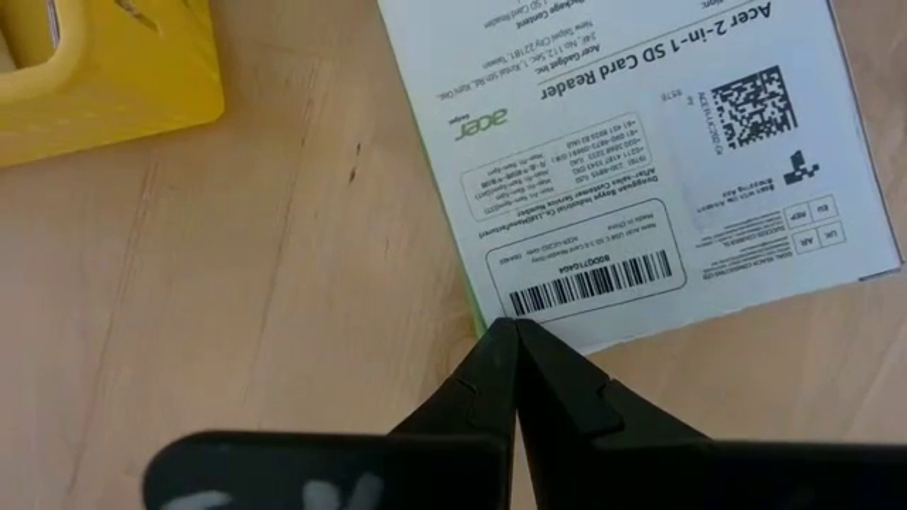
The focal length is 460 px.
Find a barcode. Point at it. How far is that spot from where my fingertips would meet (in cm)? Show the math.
Where the fingertips would meet: at (500, 340), depth: about 11.0 cm
Barcode: at (644, 269), depth: about 10.3 cm
Forward = object depth - fingertip depth = 10.3 - 11.0 = -0.7 cm
Right of the fingertips: about 3.2 cm
Down from the fingertips: about -1.7 cm
Total distance = sqrt(forward^2 + right^2 + down^2) = sqrt((-0.7)^2 + 3.2^2 + (-1.7)^2) = 3.7 cm
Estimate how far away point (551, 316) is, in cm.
10.9
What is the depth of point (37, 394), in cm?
13.9
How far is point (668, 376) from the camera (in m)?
0.117
